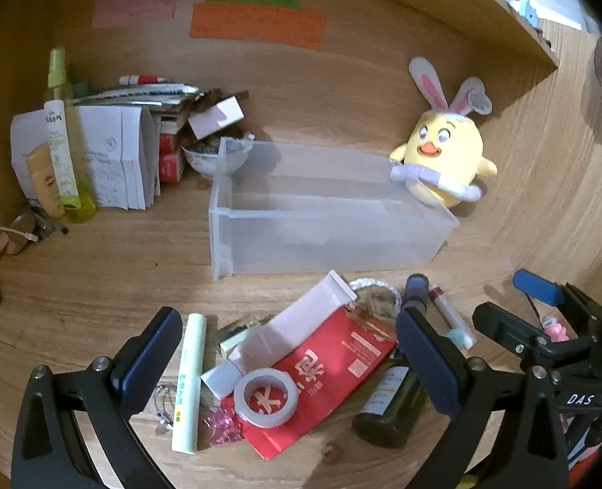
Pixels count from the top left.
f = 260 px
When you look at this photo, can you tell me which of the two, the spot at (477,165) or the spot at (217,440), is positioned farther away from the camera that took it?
The spot at (477,165)
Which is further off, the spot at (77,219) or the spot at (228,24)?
The spot at (228,24)
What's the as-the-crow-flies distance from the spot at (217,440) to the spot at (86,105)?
About 0.341 meters
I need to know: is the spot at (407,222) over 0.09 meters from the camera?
Yes
